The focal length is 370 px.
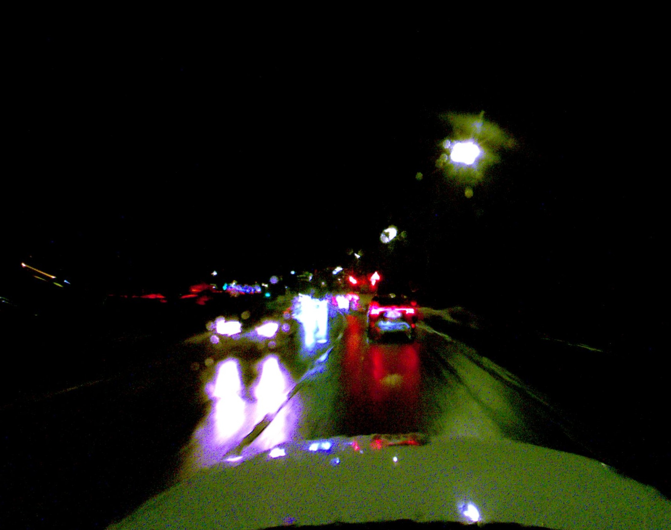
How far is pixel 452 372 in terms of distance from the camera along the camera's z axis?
6.86 meters

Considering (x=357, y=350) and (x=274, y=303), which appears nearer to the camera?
(x=357, y=350)

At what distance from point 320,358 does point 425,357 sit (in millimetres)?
2568

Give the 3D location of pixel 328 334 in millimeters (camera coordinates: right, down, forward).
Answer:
(-290, 2770, 15189)

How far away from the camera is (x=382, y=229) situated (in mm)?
38716

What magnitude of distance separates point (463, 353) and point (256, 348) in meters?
6.20

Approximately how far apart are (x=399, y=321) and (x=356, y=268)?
4780cm

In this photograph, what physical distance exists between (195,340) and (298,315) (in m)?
3.26

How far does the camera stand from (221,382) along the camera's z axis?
22.8ft

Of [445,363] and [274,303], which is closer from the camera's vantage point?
[445,363]

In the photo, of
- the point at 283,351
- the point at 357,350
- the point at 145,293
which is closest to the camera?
the point at 357,350

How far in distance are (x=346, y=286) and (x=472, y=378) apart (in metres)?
33.7

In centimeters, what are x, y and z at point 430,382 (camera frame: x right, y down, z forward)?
(165, 203, 626)

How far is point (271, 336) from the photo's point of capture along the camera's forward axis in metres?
11.7

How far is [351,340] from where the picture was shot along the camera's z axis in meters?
12.5

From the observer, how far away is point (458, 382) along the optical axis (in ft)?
20.1

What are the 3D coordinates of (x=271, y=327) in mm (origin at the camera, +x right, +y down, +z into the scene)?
(-1961, 1934, 11966)

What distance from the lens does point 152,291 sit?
21435 millimetres

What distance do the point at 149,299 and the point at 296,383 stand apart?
16.8 meters

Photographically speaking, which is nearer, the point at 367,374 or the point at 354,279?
the point at 367,374

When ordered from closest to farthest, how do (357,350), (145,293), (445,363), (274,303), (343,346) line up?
(445,363), (357,350), (343,346), (274,303), (145,293)

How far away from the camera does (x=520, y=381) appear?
5834mm

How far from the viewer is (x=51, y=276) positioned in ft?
56.8
